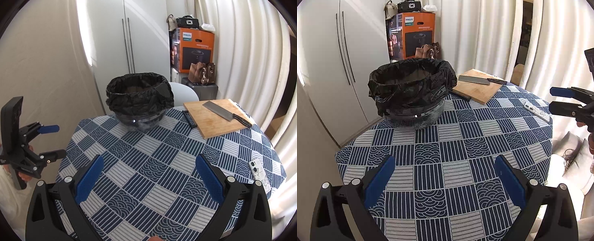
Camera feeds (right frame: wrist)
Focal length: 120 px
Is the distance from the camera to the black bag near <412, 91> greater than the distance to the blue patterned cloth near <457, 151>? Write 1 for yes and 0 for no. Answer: 0
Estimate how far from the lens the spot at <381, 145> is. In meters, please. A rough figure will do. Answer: 0.36 m
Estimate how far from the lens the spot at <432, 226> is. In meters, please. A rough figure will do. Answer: 0.20 m
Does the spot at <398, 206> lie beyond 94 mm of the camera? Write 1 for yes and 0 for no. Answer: 1
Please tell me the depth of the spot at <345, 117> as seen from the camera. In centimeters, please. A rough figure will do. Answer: 106 cm
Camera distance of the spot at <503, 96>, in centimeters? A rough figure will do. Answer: 60 cm
